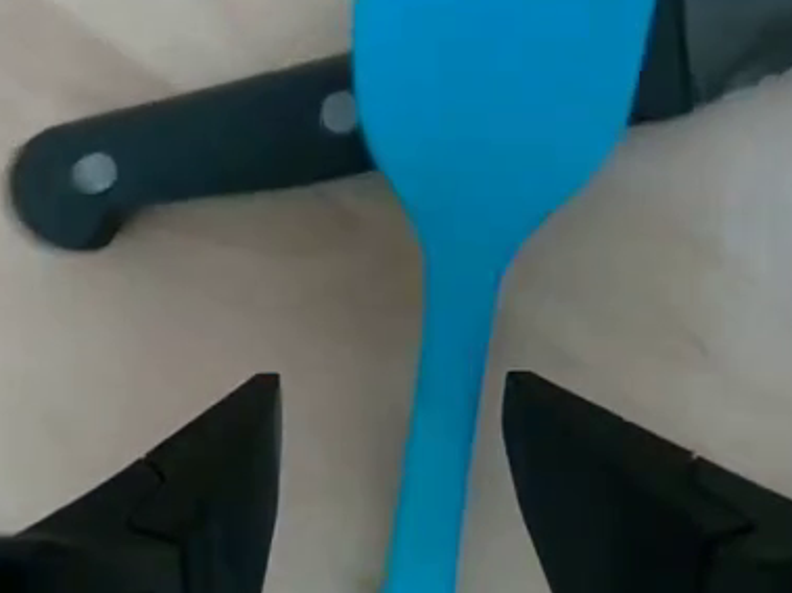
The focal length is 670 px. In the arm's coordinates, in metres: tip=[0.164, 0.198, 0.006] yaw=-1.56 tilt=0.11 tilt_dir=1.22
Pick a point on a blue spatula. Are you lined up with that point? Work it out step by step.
Blue spatula: pixel (456, 218)
Going straight down, the gripper lands at: (392, 340)
Error right in the image ≈ 0.009 m
Error up in the image ≈ 0.028 m
Image right, in the arm's axes = (cos(yaw), sin(yaw)) = (cos(-1.56), sin(-1.56)) = (0.011, -1.000)
Image up, in the arm's axes = (-sin(yaw), cos(yaw)) = (1.000, 0.011)
Move = error right * image right + error up * image up = 0.009 * (0.011, -1.000) + 0.028 * (1.000, 0.011) = (0.028, -0.009) m
Goal = tip + move = (0.164, 0.198) + (0.028, -0.009) = (0.192, 0.189) m
Length of the move = sqrt(0.028^2 + (-0.009)^2) = 0.029 m
Lined up (within 0.02 m)? 0.029 >= 0.02, so no
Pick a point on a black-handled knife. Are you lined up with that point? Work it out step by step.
Black-handled knife: pixel (207, 134)
Going straight down, the gripper lands at: (392, 340)
Error right in the image ≈ -0.032 m
Error up in the image ≈ 0.040 m
Image right, in the arm's axes = (cos(yaw), sin(yaw)) = (cos(-1.56), sin(-1.56)) = (0.011, -1.000)
Image up, in the arm's axes = (-sin(yaw), cos(yaw)) = (1.000, 0.011)
Move = error right * image right + error up * image up = -0.032 * (0.011, -1.000) + 0.040 * (1.000, 0.011) = (0.040, 0.032) m
Goal = tip + move = (0.164, 0.198) + (0.040, 0.032) = (0.204, 0.230) m
Length of the move = sqrt(0.040^2 + 0.032^2) = 0.051 m
Lined up (within 0.02 m)? 0.051 >= 0.02, so no
